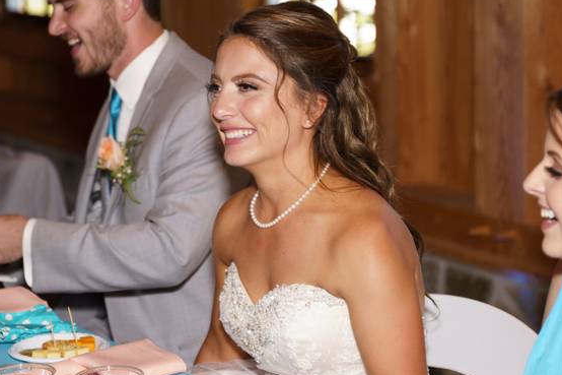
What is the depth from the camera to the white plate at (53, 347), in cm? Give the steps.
Opposite edges: (9, 354), (108, 342)
Actual size parallel to the image plane ≈ 18.9 cm
Apparent size = √((108 − 9)² + (354 − 342)²) = 100 px
Focal length ≈ 1300 px
Distance = focal length × actual size / apparent size = 1300 × 18.9 / 100 = 245.7 cm
